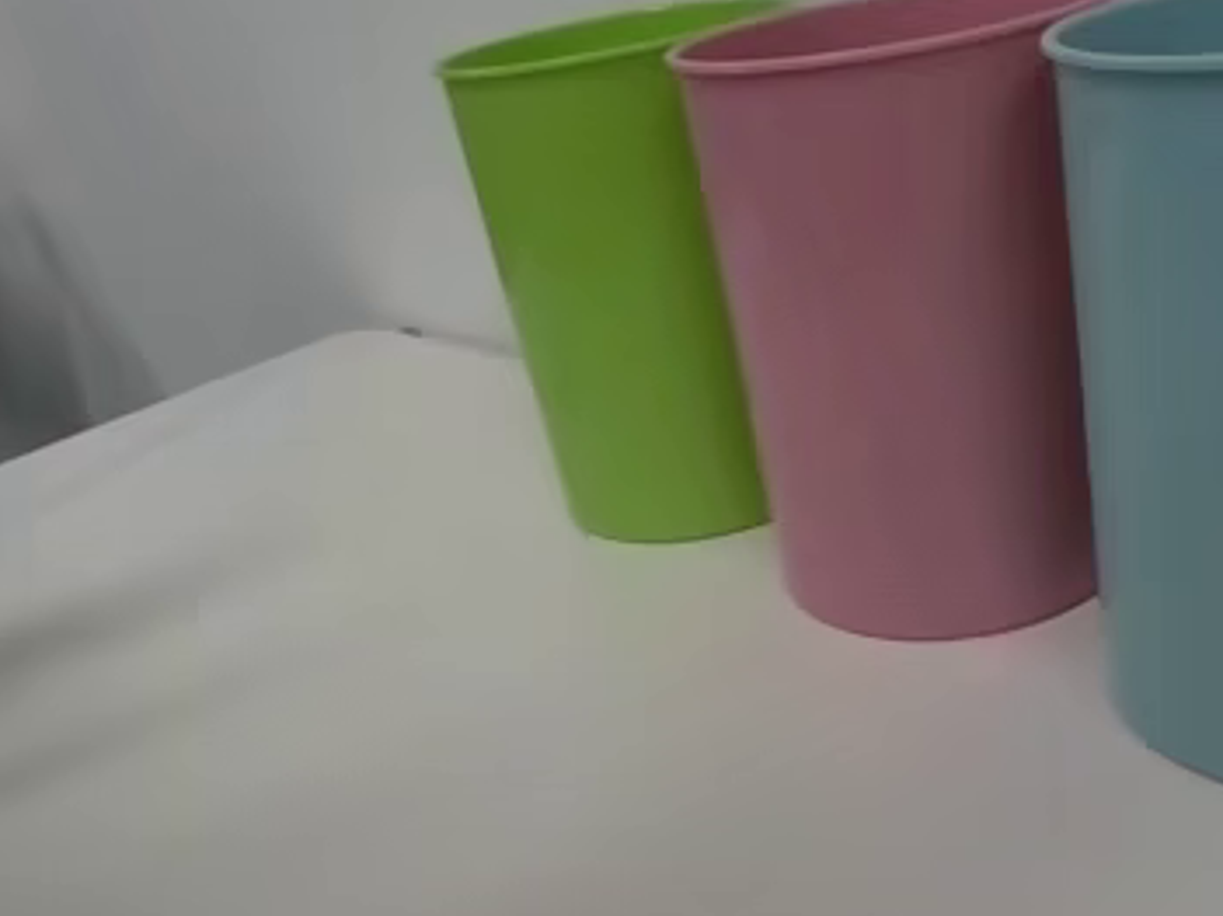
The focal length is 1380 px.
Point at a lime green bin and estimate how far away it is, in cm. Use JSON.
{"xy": [583, 168], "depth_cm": 56.8}
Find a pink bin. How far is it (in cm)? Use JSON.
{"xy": [890, 231], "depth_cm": 45.8}
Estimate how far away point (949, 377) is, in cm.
48.5
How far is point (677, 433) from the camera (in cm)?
63.3
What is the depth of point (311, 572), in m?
0.704
